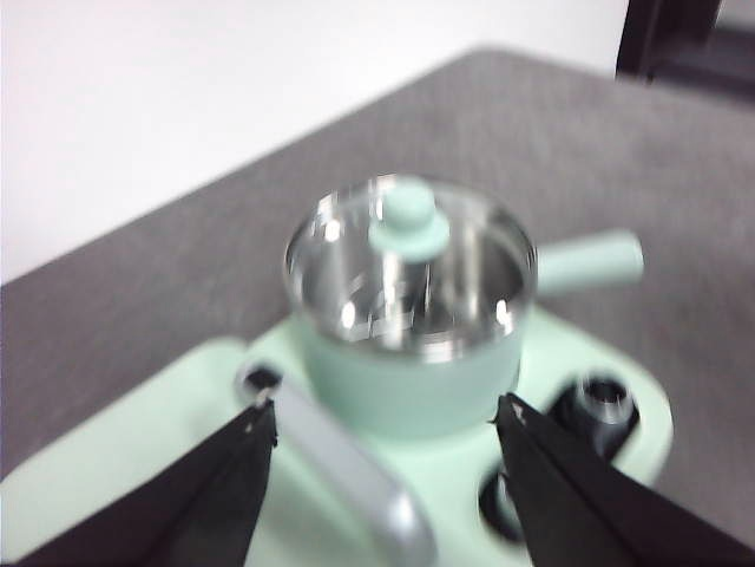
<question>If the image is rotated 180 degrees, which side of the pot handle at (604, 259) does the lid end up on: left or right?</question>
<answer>right</answer>
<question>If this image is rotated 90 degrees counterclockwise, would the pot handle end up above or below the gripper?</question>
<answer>above</answer>
